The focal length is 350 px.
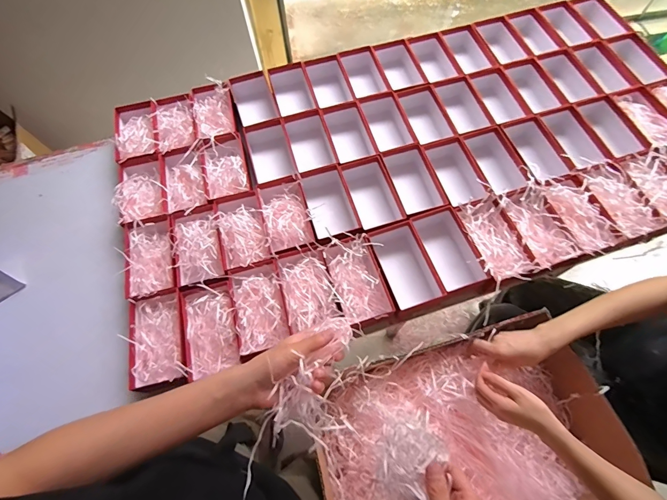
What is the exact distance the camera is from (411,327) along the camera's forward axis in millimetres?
1327

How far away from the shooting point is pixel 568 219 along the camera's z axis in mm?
667

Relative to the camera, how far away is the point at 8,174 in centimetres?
84.3

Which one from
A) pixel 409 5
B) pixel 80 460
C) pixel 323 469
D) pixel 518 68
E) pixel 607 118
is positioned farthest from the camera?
pixel 409 5

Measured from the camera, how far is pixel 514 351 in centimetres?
59.3

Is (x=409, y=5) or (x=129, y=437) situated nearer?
(x=129, y=437)

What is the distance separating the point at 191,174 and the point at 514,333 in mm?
701

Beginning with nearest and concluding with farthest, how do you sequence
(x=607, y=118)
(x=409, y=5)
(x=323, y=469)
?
(x=323, y=469) < (x=607, y=118) < (x=409, y=5)

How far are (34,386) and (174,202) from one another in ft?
1.733

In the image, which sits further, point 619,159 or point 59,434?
point 619,159

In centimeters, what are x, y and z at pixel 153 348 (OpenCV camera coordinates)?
(-31.0, 16.9, 60.8)

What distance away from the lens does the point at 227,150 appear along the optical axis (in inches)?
30.79

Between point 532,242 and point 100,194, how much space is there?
945 millimetres

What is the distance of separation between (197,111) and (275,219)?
13.36 inches

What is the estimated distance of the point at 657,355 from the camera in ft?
2.301

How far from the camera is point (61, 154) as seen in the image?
85.6cm

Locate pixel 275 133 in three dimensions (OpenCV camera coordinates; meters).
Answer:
(-0.132, -0.268, 0.809)

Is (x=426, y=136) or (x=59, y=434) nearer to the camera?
(x=59, y=434)

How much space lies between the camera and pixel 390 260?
697 mm

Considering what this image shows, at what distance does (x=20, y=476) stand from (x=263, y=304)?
0.369 m

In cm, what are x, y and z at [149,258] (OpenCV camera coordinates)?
(-35.4, 1.7, 67.9)

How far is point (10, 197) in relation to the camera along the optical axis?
2.744 feet

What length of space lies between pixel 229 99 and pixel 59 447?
28.89 inches
